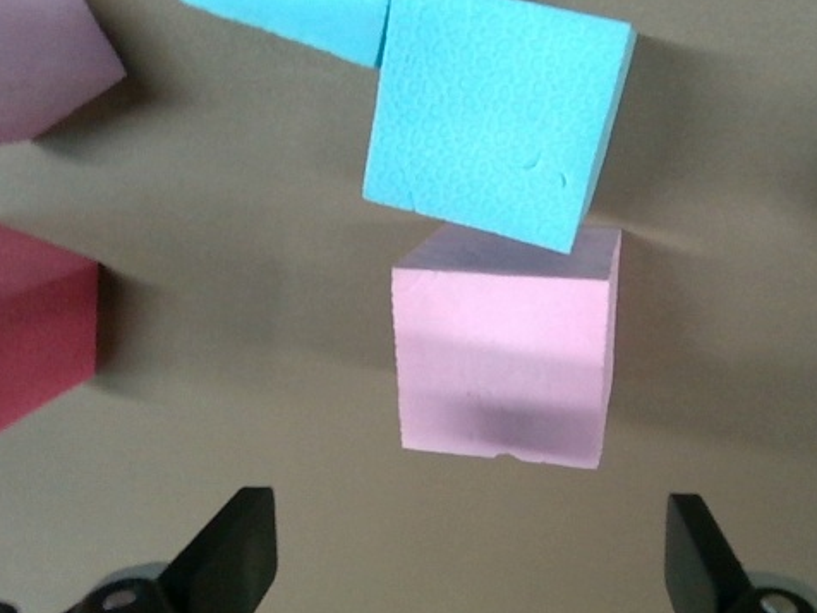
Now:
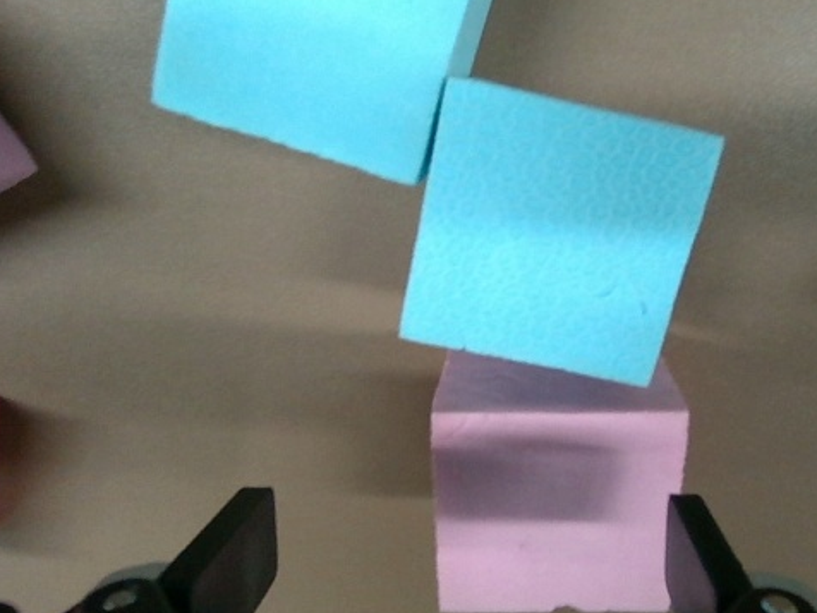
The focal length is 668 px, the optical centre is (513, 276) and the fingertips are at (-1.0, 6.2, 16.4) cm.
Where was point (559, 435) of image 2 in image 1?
[496, 294]
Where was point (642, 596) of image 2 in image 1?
[574, 452]
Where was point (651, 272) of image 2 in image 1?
[568, 147]
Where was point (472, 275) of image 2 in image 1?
[418, 146]
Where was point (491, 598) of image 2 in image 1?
[444, 439]
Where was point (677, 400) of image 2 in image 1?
[605, 274]
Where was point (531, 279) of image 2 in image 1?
[466, 151]
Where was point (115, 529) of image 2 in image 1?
[182, 380]
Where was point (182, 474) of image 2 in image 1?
[233, 336]
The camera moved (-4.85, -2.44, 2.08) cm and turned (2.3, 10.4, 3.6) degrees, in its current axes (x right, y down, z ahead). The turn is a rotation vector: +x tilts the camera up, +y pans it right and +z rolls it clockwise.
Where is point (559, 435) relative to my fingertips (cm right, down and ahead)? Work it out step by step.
In image 1: (496, 294)
Lens distortion: small
With the camera's turn undone = (496, 294) rotated by (-2.3, -10.4, -3.6) degrees = (375, 327)
Parallax in x = 375 - 559 = -184 px
Pixels from centre = 375 - 513 = -138 px
Depth = (focal length · move right - pixels from centre · move ahead) / parallax = (668 · (-4.85) - (-138) · 2.08) / (-184) = (-3239.8 - (-287.04)) / (-184) = -2952.76 / (-184) = 16.0 cm
Right of the camera = (x - centre x) · depth / focal length = (559 - 513) · 16.0 / 668 = 1.1 cm
Down from the camera = (y - centre y) · depth / focal length = (435 - 276) · 16.0 / 668 = 3.8 cm
Offset = (right, down, depth) - fingertips = (1.1, 3.8, 16.0) - (-1.0, 6.2, 16.4) = (2.1, -2.4, -0.4) cm
Between the fingers? no
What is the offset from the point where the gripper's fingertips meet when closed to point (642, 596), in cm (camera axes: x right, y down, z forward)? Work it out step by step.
In image 1: (574, 452)
Lens distortion: small
With the camera's turn undone = (574, 452) rotated by (-2.3, -10.4, -3.6) degrees = (464, 480)
Parallax in x = 464 - 642 = -178 px
Pixels from centre = 464 - 513 = -49 px
Depth = (focal length · move right - pixels from centre · move ahead) / parallax = (668 · (-4.85) - (-49) · 2.08) / (-178) = (-3239.8 - (-101.92)) / (-178) = -3137.88 / (-178) = 17.6 cm
Right of the camera = (x - centre x) · depth / focal length = (642 - 513) · 17.6 / 668 = 3.4 cm
Down from the camera = (y - centre y) · depth / focal length = (596 - 276) · 17.6 / 668 = 8.4 cm
Offset = (right, down, depth) - fingertips = (3.4, 8.4, 17.6) - (-1.0, 6.2, 16.4) = (4.4, 2.2, 1.2) cm
Between the fingers? no
